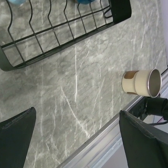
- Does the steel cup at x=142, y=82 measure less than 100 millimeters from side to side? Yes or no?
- Yes
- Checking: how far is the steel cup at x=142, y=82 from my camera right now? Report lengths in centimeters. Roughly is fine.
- About 38 centimeters
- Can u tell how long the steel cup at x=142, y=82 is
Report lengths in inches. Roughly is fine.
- About 4 inches
